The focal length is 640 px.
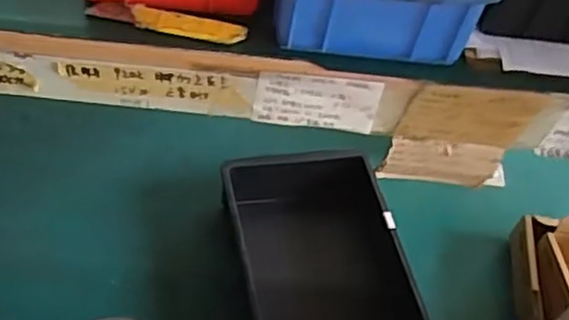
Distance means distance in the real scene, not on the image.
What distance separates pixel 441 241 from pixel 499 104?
526 millimetres

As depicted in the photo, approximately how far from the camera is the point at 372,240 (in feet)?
2.790

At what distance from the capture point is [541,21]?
44.8 centimetres

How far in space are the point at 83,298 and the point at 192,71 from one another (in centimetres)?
44.3

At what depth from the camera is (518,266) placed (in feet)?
2.869

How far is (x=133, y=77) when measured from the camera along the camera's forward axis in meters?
0.440

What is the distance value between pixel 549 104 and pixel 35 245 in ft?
2.085

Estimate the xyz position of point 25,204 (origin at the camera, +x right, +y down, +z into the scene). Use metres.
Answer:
(-0.362, 0.062, 0.854)

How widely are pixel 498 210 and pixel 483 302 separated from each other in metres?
0.154

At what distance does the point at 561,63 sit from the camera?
0.444m

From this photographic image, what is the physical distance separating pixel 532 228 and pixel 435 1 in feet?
1.841

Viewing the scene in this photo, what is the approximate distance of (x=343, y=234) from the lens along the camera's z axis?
0.854 meters

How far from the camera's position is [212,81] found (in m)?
0.443

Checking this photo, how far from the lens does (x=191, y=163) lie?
0.891m

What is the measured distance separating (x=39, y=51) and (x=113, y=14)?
55mm

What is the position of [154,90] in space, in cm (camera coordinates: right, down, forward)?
(-9.2, -4.8, 44.8)

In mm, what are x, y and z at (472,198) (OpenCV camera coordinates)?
(273, 61, 989)

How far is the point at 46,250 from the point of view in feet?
2.658
